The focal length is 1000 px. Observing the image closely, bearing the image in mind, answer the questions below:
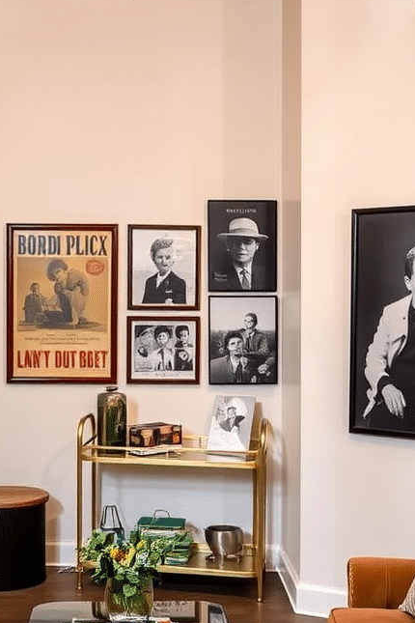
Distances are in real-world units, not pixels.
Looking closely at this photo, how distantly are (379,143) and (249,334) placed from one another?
131 centimetres

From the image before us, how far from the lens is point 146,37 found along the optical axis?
543 centimetres

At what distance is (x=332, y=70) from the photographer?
471 centimetres

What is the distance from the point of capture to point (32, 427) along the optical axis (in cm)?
541

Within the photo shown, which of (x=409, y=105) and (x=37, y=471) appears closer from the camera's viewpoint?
(x=409, y=105)

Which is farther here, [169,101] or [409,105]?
[169,101]

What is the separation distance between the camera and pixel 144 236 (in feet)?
17.8

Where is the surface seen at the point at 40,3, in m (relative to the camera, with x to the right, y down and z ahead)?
(-0.90, -1.64, 5.39)

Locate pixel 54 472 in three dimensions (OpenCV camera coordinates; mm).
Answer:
(-839, 884, 5417)

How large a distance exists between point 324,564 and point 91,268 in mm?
1979

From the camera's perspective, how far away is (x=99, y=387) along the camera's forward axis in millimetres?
5425

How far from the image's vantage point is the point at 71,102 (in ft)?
17.8

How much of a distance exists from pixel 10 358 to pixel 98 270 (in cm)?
68

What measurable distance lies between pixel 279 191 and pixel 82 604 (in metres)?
2.77

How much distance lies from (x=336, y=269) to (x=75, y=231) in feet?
4.88

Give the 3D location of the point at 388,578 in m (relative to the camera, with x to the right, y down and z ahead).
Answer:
(0.61, 0.90, 3.37)

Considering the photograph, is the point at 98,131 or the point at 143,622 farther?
the point at 98,131

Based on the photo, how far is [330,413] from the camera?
4730 millimetres

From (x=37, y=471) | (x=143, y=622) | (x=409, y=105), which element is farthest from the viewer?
(x=37, y=471)

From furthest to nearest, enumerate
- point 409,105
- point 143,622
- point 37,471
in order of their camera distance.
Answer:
1. point 37,471
2. point 409,105
3. point 143,622

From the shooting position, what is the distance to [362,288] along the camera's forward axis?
4635mm

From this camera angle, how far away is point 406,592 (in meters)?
3.35

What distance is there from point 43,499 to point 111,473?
474 mm
